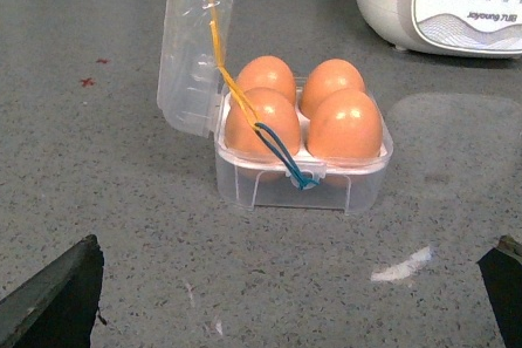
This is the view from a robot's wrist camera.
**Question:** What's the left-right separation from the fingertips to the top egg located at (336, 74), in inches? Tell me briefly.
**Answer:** Approximately 1.7 inches right.

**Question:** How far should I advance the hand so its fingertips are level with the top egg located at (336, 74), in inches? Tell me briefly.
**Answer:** 7.8 inches from the fingertips.

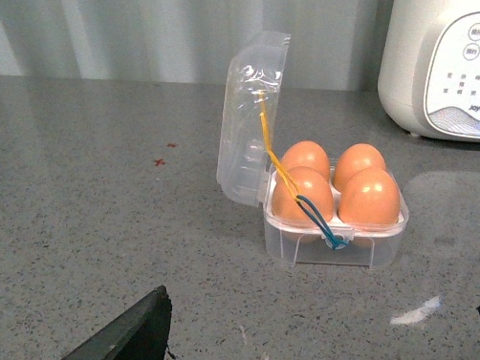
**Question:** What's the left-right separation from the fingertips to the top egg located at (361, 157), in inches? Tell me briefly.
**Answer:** Approximately 1.7 inches right.

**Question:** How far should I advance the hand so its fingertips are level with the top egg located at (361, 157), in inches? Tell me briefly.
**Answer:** 7.7 inches from the fingertips.

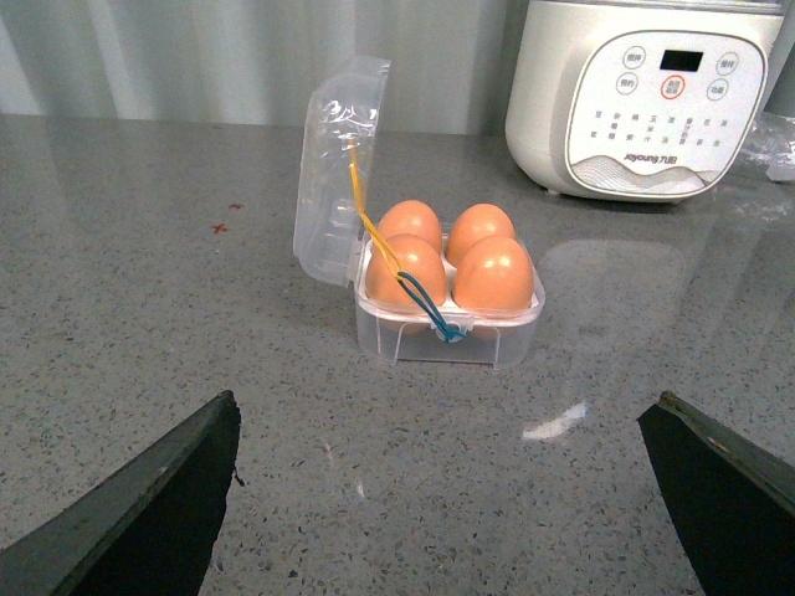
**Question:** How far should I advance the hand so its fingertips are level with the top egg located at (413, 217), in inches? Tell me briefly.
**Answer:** 7.7 inches from the fingertips.

